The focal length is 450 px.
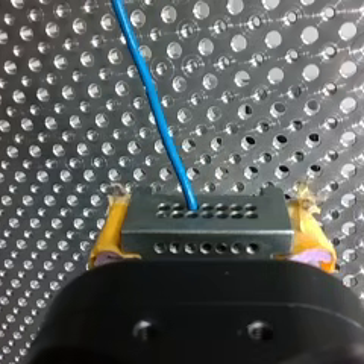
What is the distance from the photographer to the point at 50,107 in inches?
12.65

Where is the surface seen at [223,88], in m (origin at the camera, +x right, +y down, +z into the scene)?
(0.025, -0.057, 0.276)

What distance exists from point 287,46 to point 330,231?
12.1 centimetres

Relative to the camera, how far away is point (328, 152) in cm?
27.2

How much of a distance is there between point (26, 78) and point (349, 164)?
8.77 inches

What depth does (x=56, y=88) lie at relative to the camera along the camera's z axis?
12.35 inches

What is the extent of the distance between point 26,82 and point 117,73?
7.2 cm

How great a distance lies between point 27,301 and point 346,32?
0.341 metres

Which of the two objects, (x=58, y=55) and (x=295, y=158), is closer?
(x=295, y=158)

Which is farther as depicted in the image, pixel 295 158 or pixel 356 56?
pixel 295 158

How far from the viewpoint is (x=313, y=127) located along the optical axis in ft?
0.880

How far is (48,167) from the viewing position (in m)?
0.345

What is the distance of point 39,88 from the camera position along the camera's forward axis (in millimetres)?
318

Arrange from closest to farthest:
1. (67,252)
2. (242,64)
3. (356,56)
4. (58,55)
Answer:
(356,56)
(242,64)
(58,55)
(67,252)

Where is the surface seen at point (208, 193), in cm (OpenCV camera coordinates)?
(1.8, 0.8, 31.0)

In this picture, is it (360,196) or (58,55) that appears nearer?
(360,196)

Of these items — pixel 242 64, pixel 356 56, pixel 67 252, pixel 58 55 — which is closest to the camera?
pixel 356 56

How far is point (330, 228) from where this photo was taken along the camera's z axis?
0.956ft

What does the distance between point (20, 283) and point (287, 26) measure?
0.313m

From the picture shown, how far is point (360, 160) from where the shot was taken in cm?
26.7

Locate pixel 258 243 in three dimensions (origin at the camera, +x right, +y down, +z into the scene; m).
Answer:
(0.020, 0.016, 0.117)

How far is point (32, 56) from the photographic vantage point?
310 millimetres
